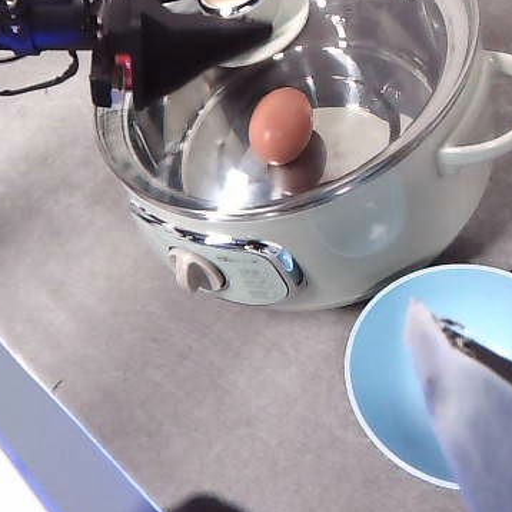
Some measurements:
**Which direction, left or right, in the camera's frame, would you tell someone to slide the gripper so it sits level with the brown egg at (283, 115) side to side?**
Right.

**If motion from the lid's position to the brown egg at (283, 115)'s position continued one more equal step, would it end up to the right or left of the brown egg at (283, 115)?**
Left.

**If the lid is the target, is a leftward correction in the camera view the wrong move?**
Yes.

